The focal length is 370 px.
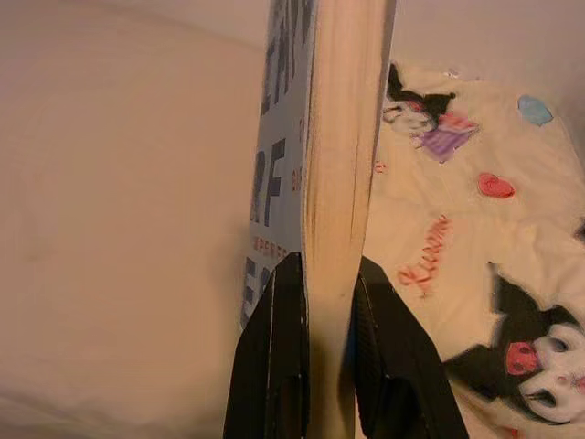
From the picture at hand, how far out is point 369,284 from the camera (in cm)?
8.1

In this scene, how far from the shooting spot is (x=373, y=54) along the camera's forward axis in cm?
8.2

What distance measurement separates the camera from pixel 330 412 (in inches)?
3.22

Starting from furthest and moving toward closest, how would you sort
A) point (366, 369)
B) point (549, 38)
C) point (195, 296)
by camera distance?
1. point (549, 38)
2. point (195, 296)
3. point (366, 369)

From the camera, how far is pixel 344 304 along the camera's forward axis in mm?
81

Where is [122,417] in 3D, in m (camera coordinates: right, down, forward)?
(-0.180, 0.213, 0.396)

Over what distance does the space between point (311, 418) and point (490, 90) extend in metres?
1.030

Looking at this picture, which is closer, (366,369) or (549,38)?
(366,369)

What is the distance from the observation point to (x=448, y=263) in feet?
1.746

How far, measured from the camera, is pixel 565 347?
45.6 cm

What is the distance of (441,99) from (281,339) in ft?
3.089

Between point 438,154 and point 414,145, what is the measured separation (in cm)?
5.2

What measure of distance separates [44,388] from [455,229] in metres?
0.566

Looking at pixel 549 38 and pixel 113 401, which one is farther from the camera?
pixel 549 38

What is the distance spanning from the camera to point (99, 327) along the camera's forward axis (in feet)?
1.425

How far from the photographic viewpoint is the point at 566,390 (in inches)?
16.77

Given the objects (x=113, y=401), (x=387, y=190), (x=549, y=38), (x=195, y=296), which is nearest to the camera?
(x=113, y=401)

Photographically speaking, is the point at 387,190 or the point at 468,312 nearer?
the point at 468,312

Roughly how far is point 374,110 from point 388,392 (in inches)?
2.24

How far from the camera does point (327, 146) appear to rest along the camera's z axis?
0.265ft

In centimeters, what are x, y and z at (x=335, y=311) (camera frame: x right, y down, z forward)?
(0.9, 2.0, 8.0)

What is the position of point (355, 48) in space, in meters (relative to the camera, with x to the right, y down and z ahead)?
(0.013, -0.036, 0.081)

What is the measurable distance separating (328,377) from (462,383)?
481 mm
